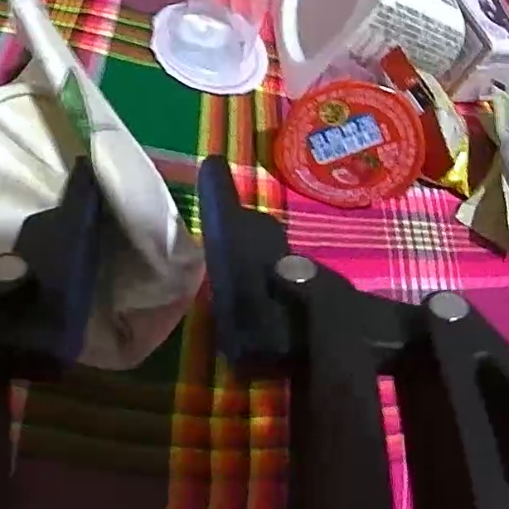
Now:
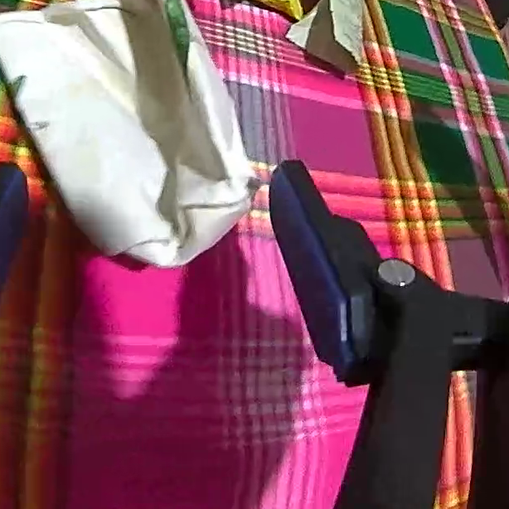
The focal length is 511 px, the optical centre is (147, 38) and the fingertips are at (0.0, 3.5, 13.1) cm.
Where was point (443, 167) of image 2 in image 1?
out of view
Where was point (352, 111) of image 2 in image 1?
out of view
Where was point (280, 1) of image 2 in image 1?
[453, 181]
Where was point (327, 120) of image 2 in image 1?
[493, 307]
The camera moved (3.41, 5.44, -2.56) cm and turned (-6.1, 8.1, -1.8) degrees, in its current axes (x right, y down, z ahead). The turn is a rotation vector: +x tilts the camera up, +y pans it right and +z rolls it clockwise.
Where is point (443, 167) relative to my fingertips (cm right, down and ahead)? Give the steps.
Same point in image 1: out of view, so can't triangulate
Estimated depth ~ 19.0 cm
Right of the camera ~ 12.8 cm
Down from the camera ~ 5.6 cm
Offset = (right, down, depth) - fingertips = (12.8, 5.6, 19.0) - (0.0, 3.5, 13.1) = (12.8, 2.1, 5.9) cm
Between the fingers? no
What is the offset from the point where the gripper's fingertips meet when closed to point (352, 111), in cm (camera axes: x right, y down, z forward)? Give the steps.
Same point in image 1: out of view, so can't triangulate
Estimated depth ~ 19.2 cm
Right of the camera ~ 8.2 cm
Down from the camera ~ 2.9 cm
Offset = (right, down, depth) - fingertips = (8.2, 2.9, 19.2) - (0.0, 3.5, 13.1) = (8.2, -0.6, 6.1) cm
Between the fingers? no
